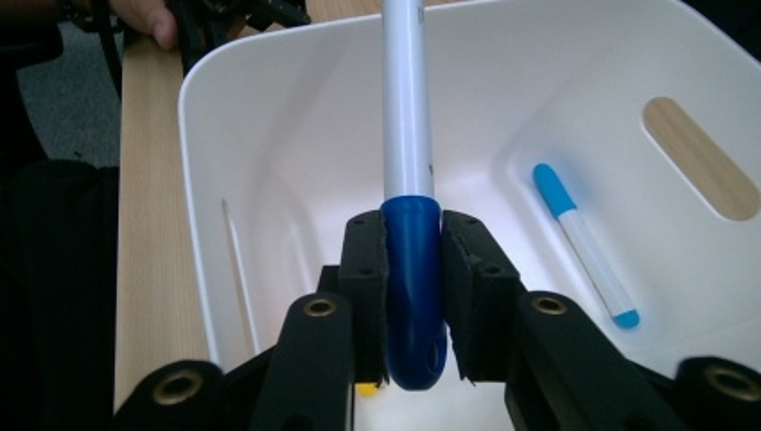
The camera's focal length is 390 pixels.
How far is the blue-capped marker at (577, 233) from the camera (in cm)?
27.4
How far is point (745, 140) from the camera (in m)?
0.193
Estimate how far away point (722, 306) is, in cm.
21.2
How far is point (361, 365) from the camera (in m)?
0.074
